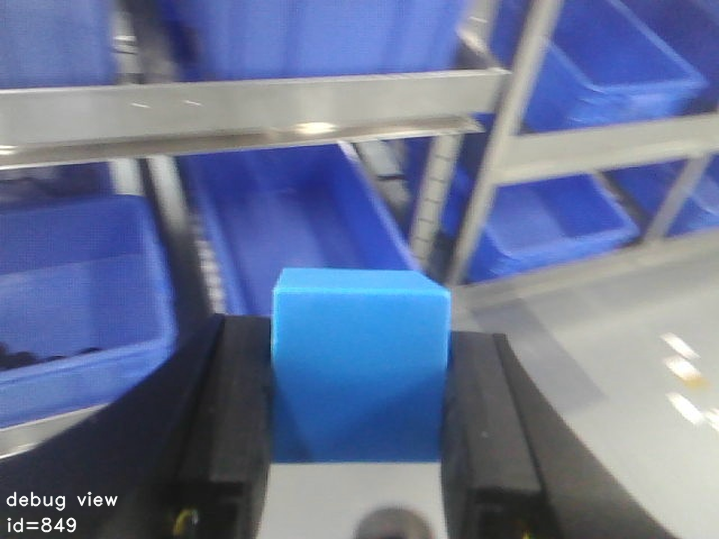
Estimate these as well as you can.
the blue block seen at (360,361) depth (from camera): 11 centimeters.
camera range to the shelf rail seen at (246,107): 71 centimeters.
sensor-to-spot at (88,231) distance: 109 centimeters.
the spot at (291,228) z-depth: 124 centimeters.
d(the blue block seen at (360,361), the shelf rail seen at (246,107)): 65 centimeters.
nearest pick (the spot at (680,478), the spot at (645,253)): The spot at (680,478).
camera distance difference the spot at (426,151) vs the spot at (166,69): 36 centimeters.
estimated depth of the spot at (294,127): 75 centimeters.
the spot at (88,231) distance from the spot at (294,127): 57 centimeters.
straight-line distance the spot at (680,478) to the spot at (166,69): 125 centimeters.
